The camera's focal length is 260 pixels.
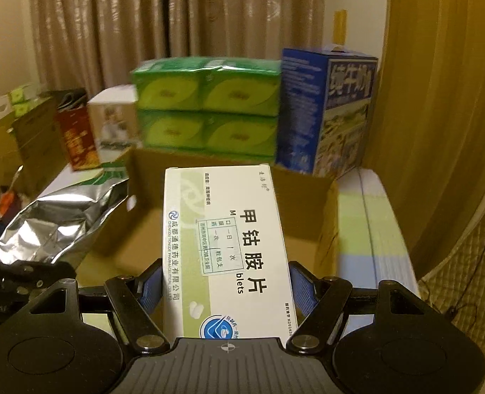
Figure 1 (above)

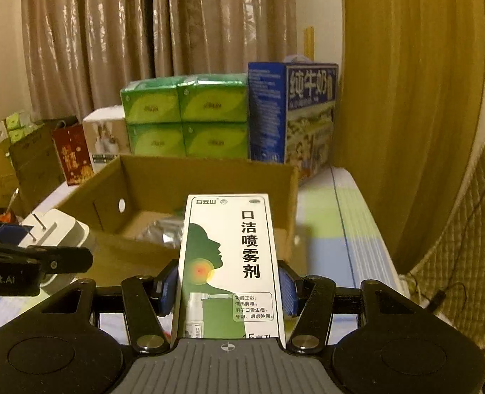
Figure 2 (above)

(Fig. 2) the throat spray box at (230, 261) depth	13 centimetres
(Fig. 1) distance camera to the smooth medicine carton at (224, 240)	14 centimetres
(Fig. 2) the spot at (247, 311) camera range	11 centimetres
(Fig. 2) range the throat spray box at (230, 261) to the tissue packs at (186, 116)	45 centimetres
